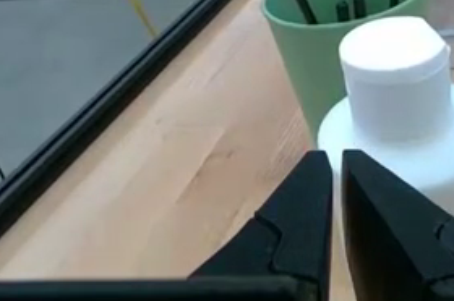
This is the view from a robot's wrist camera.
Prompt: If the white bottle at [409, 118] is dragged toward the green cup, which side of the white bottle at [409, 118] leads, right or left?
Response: Left.

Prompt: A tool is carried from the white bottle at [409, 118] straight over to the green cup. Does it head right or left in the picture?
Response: Left.

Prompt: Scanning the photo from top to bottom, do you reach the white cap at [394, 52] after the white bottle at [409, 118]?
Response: No.

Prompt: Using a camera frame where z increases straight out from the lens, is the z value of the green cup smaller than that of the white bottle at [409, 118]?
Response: No.

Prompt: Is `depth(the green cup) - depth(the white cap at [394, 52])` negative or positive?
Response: Positive.

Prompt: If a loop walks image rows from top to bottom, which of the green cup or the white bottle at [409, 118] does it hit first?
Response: The green cup.

